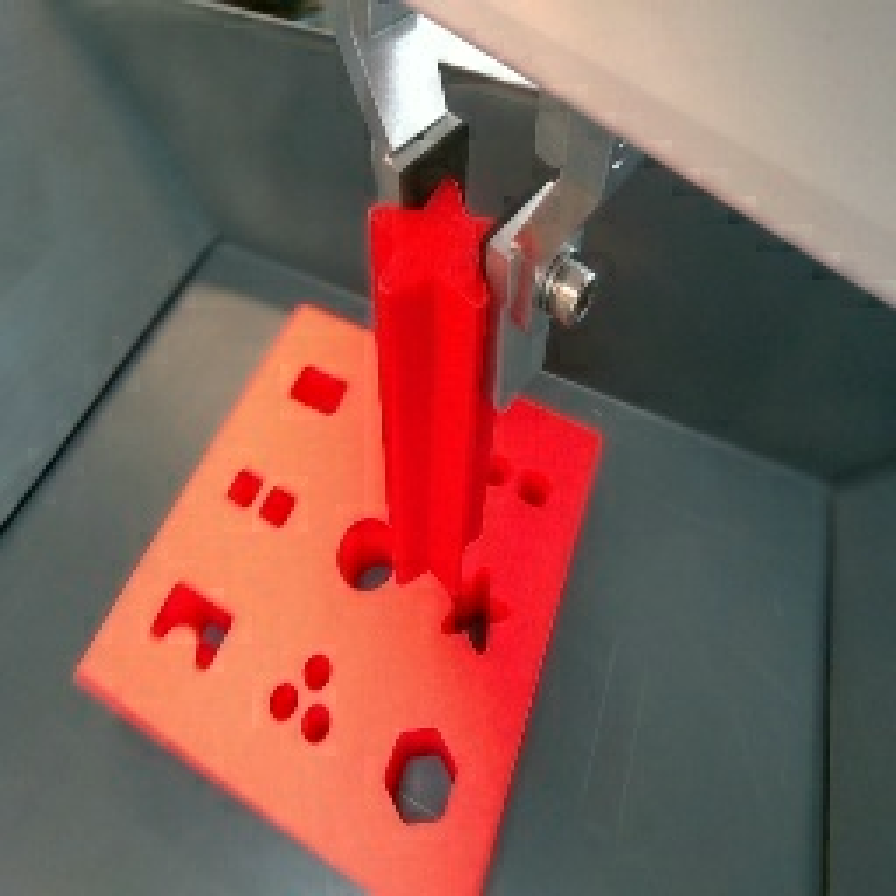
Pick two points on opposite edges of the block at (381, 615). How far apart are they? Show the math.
True size ≈ 22.7 cm
Edges: (170, 517), (532, 685)
Size in pixels = sqrt((532 - 170)^2 + (685 - 517)^2) = 399 px
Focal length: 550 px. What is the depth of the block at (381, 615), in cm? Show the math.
Depth = focal length * true size / size in pixels = 550 * 22.7 / 399 = 31.3 cm
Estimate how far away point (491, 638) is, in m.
0.297
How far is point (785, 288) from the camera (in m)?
0.335
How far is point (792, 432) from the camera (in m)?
0.381
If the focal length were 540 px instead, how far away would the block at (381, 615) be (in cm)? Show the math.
Depth = focal length * true size / size in pixels = 540 * 22.7 / 399 = 30.7 cm
